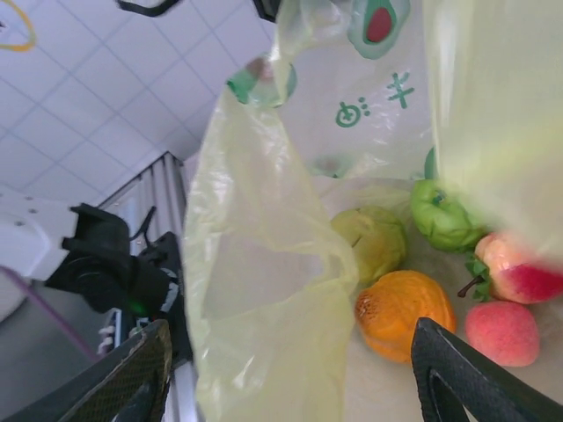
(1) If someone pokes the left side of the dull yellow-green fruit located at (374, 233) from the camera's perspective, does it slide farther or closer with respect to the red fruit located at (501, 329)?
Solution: closer
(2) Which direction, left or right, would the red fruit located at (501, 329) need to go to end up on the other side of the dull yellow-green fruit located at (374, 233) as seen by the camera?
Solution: left
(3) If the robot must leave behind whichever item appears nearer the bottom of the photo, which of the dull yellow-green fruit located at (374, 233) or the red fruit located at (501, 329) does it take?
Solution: the dull yellow-green fruit
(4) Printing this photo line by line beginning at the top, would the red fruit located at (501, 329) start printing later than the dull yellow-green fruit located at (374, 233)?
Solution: yes
